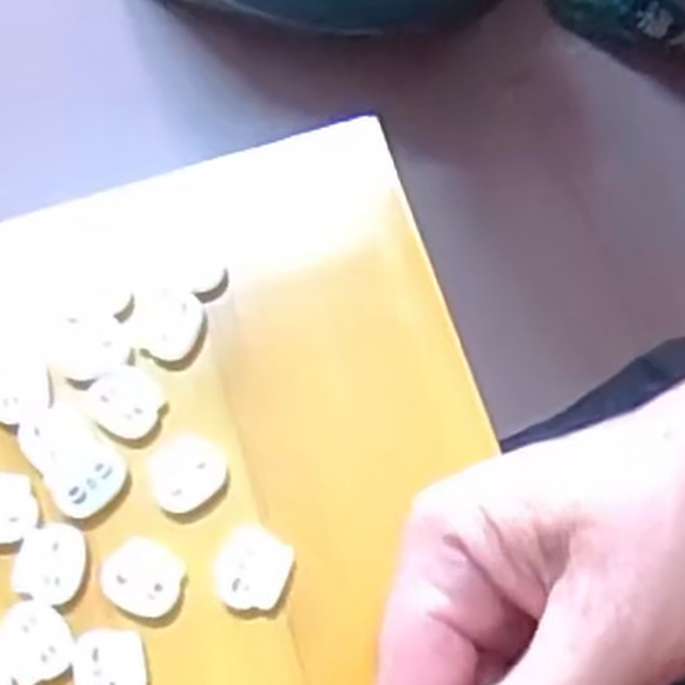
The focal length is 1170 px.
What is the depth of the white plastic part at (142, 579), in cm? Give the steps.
Edges: (99, 576), (185, 576)
Physical size ~ 2.5 cm
Apparent size = 185 - 99 = 86 px
Depth = focal length * physical size / apparent size = 1170 * 2.5 / 86 = 34.0 cm
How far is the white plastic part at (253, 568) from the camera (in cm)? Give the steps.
Edges: (253, 524), (253, 612)
Physical size ~ 2.5 cm
Apparent size = 612 - 524 = 88 px
Depth = focal length * physical size / apparent size = 1170 * 2.5 / 88 = 33.2 cm
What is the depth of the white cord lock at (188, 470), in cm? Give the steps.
Edges: (186, 435), (186, 515)
Physical size ~ 2.4 cm
Apparent size = 515 - 435 = 80 px
Depth = focal length * physical size / apparent size = 1170 * 2.4 / 80 = 35.1 cm
